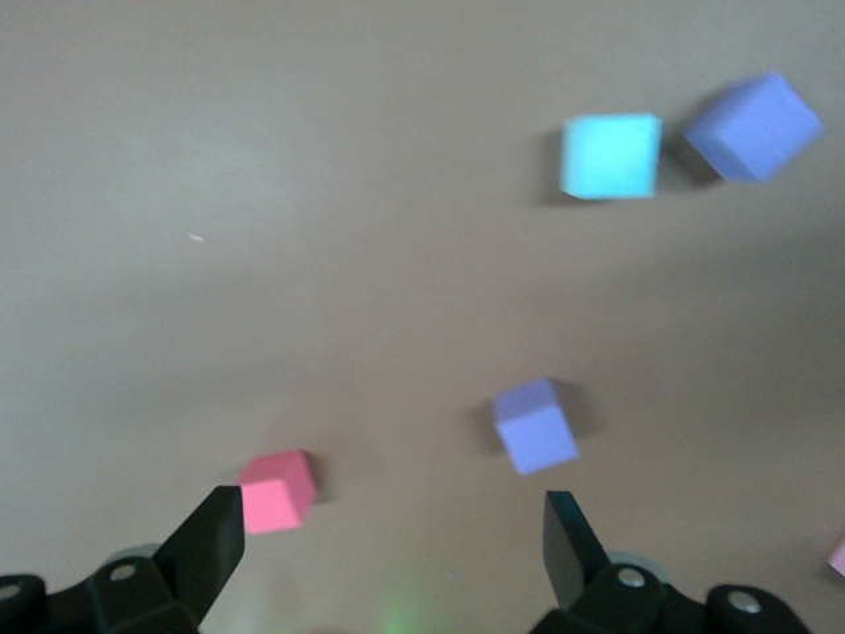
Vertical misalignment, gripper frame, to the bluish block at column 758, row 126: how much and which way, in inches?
up by 7.6 inches

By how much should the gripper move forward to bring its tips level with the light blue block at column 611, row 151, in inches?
10.2 inches

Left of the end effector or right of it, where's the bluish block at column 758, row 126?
right

